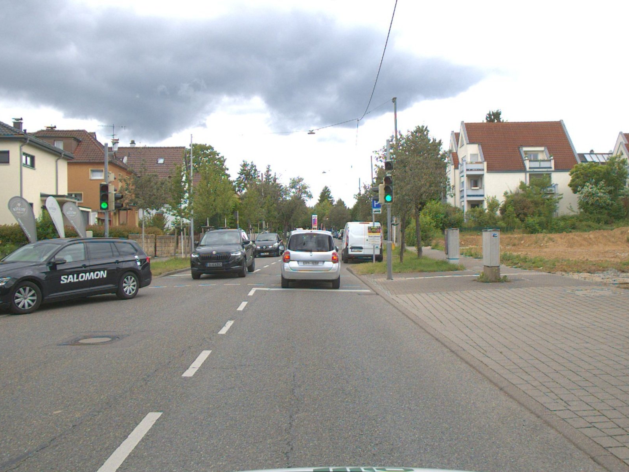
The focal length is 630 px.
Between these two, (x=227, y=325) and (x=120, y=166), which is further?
(x=120, y=166)

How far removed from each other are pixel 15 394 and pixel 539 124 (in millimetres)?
76270

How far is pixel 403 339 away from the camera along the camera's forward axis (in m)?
9.49

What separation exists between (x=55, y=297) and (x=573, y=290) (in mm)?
11500

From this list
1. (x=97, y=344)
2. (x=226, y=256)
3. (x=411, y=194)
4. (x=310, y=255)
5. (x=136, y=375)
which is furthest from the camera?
(x=411, y=194)

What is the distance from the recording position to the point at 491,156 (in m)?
71.4

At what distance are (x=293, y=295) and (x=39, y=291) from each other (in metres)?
5.92

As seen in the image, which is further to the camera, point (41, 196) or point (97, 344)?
point (41, 196)

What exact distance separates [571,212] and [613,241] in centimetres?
2427

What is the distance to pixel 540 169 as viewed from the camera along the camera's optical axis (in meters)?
69.2

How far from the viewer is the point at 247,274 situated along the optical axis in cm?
2188

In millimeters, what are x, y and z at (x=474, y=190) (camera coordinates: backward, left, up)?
(-69676, -17657, 4804)

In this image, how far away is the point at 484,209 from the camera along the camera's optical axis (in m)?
70.1

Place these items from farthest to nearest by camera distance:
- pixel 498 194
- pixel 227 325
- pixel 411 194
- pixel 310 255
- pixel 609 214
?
pixel 498 194
pixel 609 214
pixel 411 194
pixel 310 255
pixel 227 325

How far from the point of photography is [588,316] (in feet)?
36.4

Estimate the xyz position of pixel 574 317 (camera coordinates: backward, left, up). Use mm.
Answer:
(-10920, -4520, -1352)

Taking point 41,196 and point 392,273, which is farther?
point 41,196

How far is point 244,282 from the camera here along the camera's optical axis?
1994cm

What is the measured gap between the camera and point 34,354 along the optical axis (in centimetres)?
841

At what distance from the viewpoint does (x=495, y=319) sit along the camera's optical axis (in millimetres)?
11009

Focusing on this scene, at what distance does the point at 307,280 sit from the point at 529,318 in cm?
696

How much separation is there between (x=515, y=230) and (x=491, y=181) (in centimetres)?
1006

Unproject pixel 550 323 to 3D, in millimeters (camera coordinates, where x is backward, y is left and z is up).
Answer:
(-10406, -3893, -1385)
